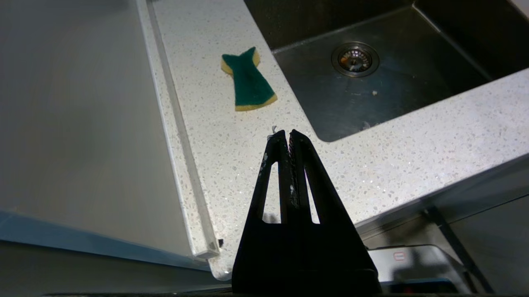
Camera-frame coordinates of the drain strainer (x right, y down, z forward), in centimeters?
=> (22.2, -23.7, 66.0)
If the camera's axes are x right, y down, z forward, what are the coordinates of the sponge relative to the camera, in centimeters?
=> (-1.0, -7.0, 32.7)
